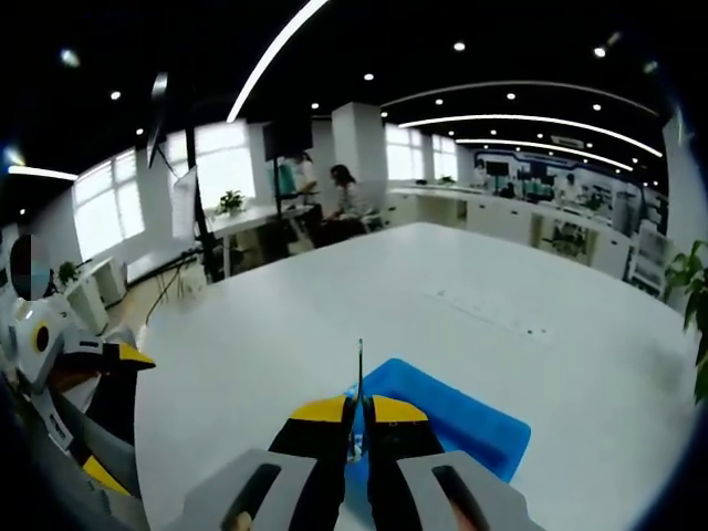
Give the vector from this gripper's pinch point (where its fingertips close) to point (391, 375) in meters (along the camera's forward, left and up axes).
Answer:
(0.107, -0.032, -0.035)

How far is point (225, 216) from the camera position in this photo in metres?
2.60

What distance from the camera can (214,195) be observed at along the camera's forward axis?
349.0cm

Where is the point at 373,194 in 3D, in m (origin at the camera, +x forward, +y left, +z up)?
(2.432, -0.181, 0.983)

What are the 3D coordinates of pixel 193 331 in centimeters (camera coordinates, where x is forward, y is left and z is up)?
(38.1, 32.8, -9.5)

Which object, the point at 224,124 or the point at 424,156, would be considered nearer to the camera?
the point at 224,124

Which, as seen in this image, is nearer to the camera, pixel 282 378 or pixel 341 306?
pixel 282 378

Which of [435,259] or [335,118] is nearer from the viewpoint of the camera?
[435,259]

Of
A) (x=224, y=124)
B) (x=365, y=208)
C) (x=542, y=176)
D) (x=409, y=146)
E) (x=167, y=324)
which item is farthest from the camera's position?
(x=409, y=146)

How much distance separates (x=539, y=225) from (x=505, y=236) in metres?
0.64

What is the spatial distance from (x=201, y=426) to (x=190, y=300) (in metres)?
0.41

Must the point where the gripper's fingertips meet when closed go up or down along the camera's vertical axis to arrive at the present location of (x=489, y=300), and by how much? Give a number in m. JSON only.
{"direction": "up", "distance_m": 0.029}

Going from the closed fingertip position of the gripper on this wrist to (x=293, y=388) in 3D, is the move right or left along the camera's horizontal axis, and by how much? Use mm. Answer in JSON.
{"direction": "left", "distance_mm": 83}

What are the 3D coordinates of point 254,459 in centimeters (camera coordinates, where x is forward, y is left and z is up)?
(4.7, 2.9, -4.9)

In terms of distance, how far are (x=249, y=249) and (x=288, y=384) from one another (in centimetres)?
276.0

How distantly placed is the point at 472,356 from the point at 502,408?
0.10 metres

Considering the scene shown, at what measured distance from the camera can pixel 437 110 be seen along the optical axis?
3769 mm

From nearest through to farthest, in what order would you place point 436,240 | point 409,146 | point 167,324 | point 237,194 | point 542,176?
1. point 167,324
2. point 436,240
3. point 237,194
4. point 542,176
5. point 409,146

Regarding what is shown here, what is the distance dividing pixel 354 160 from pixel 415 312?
156.58 inches

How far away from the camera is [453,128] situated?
4.88m

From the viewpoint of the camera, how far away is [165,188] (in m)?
2.87

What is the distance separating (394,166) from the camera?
5059 mm

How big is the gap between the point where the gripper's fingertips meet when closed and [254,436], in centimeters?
17.3

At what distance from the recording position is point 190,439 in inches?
6.99

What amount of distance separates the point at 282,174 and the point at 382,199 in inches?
48.99

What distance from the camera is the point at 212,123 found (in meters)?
2.96

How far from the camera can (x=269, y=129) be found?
1498 mm
